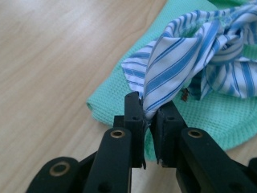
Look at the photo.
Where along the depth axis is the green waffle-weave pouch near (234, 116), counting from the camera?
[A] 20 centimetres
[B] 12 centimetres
B
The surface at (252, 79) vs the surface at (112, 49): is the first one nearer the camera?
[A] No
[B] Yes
B
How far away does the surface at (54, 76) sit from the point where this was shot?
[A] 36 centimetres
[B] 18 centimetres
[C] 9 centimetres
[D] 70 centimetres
B
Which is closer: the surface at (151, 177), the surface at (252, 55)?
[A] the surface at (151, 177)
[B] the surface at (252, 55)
A
